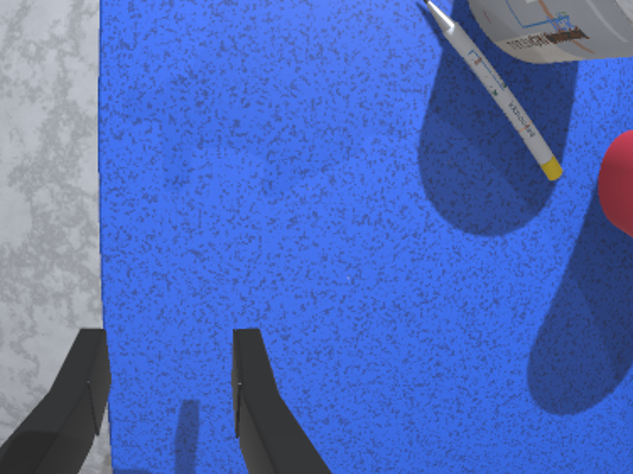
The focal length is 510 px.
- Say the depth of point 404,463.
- About 11.3 inches.
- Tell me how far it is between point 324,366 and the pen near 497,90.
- About 6.4 inches.
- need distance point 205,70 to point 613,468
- About 15.0 inches.
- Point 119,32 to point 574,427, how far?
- About 13.9 inches.
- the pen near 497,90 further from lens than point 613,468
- No.
